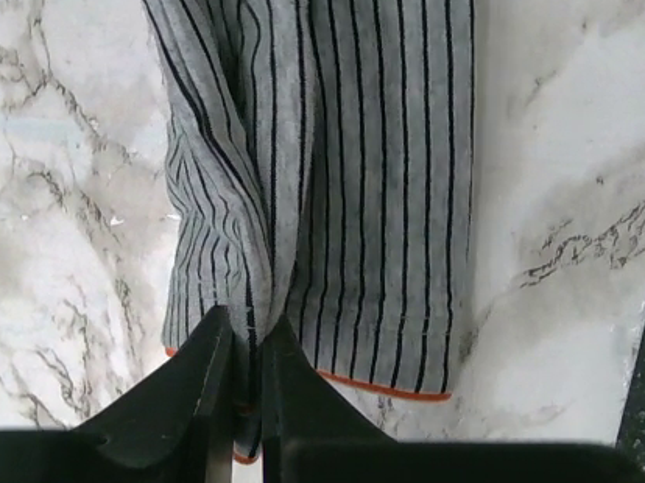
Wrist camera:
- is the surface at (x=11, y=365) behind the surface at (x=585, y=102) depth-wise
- Yes.
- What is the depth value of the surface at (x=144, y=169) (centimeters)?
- 21.2 cm.
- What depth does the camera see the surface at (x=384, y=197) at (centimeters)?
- 17.6 cm.
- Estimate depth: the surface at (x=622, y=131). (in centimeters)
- 15.9 cm.
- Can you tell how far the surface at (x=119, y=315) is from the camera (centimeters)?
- 23.2 cm.
